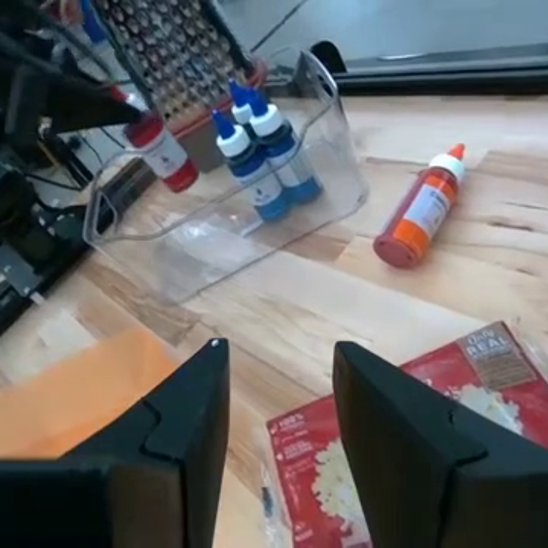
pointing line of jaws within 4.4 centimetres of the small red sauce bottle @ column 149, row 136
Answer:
no
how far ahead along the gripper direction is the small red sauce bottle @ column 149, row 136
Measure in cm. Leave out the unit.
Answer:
36.4
